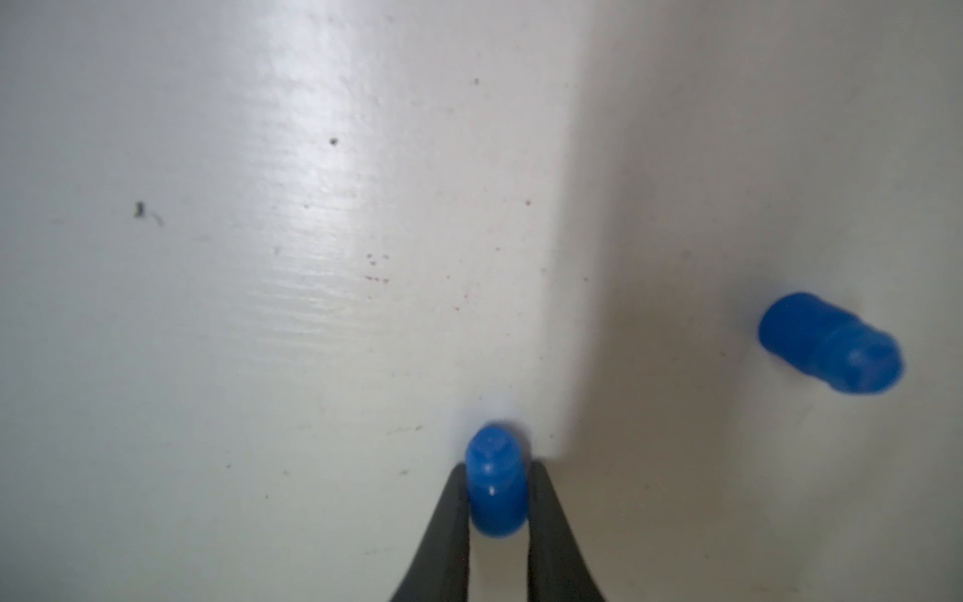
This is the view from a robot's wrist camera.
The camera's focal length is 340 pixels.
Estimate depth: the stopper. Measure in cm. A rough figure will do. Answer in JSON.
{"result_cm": 8}
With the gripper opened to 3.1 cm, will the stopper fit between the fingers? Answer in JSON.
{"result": true}
